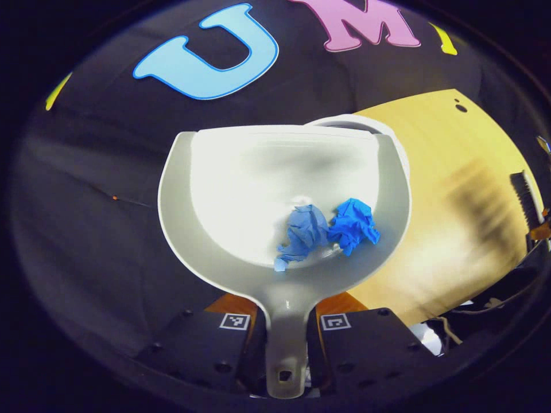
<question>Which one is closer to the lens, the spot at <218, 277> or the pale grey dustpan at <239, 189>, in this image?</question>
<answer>spot at <218, 277></answer>
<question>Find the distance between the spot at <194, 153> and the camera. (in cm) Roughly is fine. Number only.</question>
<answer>16</answer>
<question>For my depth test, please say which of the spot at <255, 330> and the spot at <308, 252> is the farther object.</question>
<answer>spot at <308, 252></answer>
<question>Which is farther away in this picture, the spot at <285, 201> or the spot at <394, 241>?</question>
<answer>spot at <285, 201></answer>
